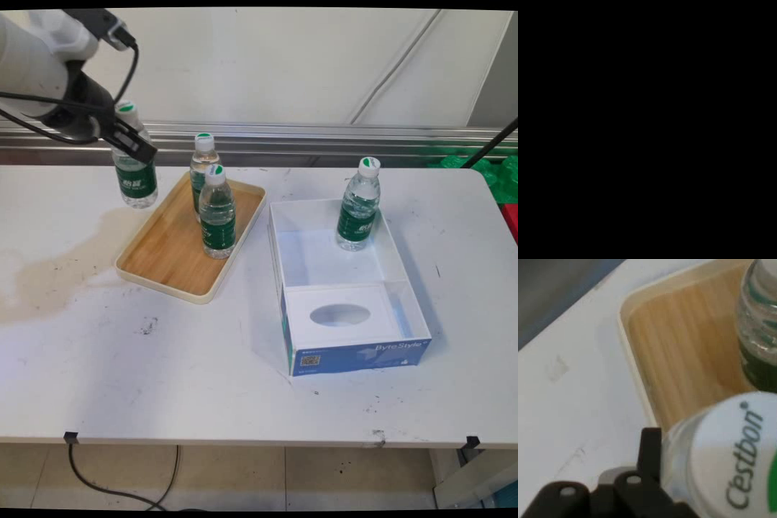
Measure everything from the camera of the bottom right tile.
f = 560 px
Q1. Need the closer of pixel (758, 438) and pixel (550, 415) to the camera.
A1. Pixel (758, 438).

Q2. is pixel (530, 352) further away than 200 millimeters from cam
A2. Yes.

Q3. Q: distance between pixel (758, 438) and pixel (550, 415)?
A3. Approximately 323 millimeters.

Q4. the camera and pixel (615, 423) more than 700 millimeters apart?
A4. No.

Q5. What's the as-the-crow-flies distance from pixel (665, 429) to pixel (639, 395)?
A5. Approximately 35 millimeters.

